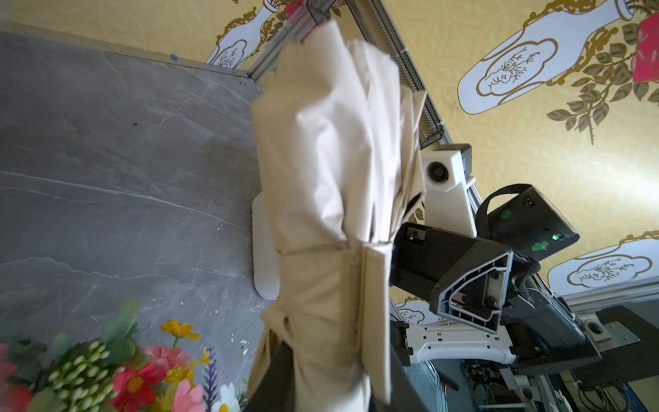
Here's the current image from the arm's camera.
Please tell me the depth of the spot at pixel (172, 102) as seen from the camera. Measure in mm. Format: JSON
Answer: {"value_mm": 459}
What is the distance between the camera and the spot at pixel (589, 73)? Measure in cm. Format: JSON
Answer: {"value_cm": 51.2}
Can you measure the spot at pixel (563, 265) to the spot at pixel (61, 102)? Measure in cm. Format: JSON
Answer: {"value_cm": 111.2}
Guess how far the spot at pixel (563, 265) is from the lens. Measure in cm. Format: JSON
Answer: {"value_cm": 64.1}
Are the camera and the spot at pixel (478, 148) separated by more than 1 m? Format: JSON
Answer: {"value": false}
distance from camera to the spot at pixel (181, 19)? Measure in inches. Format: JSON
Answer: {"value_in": 18.4}
